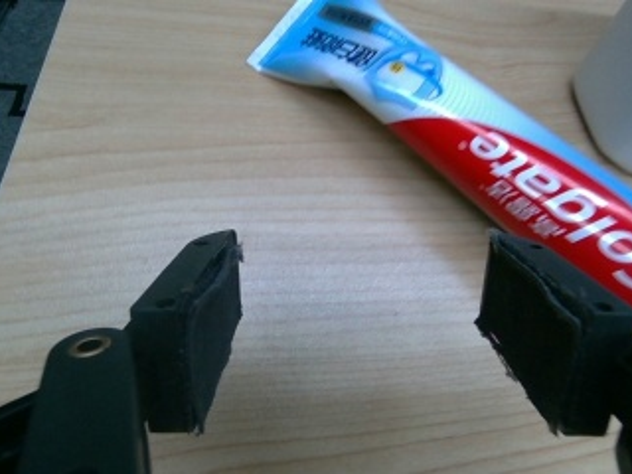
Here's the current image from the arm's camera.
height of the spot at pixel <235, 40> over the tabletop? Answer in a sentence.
It's 0 inches up.

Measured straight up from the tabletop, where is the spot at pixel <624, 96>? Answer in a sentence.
It's 1 inch up.

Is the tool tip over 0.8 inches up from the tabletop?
yes

